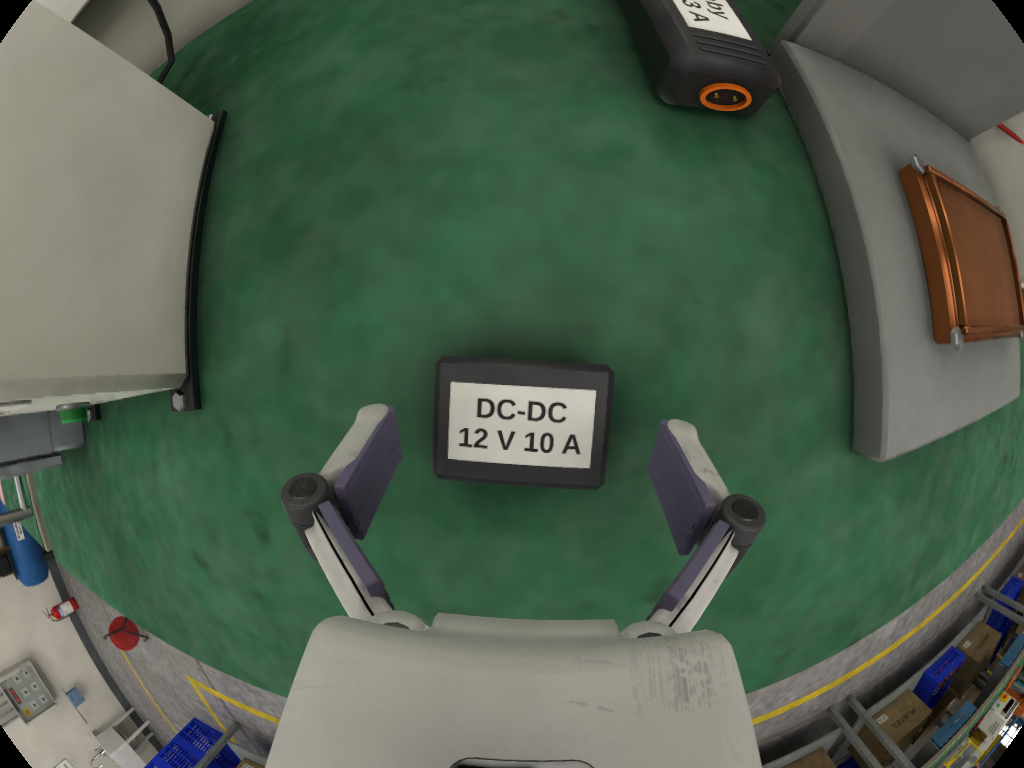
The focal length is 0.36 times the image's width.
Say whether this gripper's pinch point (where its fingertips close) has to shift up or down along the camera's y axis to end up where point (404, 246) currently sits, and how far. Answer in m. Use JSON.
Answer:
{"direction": "up", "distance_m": 0.088}

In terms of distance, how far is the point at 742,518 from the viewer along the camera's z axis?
3.22 inches

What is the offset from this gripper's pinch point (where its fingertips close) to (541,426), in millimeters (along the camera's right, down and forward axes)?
(6, -5, 4)

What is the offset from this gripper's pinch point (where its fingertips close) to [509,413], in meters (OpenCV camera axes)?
(-0.006, -0.009, 0.004)

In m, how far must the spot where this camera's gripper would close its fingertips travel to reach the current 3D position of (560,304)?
0.066

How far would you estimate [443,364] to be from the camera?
140mm

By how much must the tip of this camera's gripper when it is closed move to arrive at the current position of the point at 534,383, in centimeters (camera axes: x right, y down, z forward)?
(0.3, -2.1, 0.4)

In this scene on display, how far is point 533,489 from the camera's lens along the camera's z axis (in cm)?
16.9

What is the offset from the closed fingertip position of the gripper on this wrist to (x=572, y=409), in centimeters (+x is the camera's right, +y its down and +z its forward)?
(1.7, -1.1, 0.3)

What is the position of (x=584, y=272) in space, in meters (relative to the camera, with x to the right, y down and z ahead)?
(0.033, -0.051, 0.163)

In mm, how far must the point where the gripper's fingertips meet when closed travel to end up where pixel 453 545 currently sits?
79

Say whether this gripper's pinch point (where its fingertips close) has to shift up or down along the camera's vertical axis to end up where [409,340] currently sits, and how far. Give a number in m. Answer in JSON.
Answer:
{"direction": "up", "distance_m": 0.041}

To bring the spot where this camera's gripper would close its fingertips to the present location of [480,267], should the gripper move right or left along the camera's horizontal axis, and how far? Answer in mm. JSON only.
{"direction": "left", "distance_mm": 20}

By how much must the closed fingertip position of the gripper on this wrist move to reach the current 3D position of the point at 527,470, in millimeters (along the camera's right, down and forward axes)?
(0, 13, 5)

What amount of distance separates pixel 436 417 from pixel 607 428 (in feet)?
0.218

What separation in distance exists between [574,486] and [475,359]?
63mm

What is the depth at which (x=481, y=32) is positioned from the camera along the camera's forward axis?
160 mm

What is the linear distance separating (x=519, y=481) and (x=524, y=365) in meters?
0.045

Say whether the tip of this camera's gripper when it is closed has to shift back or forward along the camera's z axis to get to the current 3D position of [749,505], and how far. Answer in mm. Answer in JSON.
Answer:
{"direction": "back", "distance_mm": 49}

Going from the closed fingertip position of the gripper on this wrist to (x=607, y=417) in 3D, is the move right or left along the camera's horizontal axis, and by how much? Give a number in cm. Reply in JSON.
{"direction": "right", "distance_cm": 3.1}
